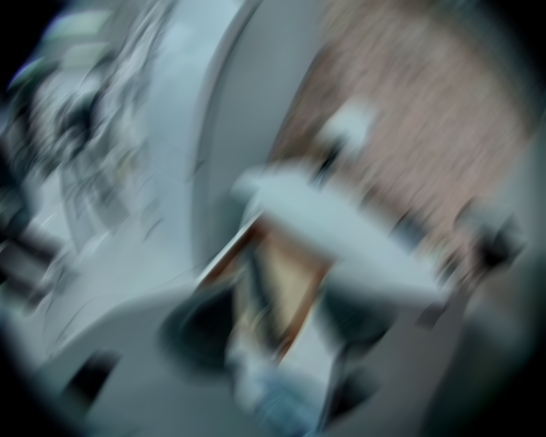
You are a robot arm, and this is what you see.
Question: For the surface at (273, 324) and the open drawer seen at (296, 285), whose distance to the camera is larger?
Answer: The open drawer seen at (296, 285).

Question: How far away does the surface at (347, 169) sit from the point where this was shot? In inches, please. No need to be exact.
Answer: Around 25 inches.

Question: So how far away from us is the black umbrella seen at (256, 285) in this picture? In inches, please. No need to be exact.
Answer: Around 13 inches.

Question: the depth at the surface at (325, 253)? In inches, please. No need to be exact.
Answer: Around 12 inches.

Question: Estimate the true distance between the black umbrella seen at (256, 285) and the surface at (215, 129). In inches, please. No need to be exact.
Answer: Around 18 inches.

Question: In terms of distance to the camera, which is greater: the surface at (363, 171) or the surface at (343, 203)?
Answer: The surface at (363, 171).

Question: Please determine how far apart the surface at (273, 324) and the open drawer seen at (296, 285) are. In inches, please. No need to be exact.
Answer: Around 6 inches.

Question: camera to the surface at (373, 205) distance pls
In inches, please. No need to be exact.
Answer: Around 22 inches.

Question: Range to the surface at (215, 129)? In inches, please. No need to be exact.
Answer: Around 12 inches.

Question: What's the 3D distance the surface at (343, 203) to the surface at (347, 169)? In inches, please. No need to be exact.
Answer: Around 13 inches.

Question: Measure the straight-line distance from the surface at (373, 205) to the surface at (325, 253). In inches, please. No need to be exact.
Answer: Around 18 inches.

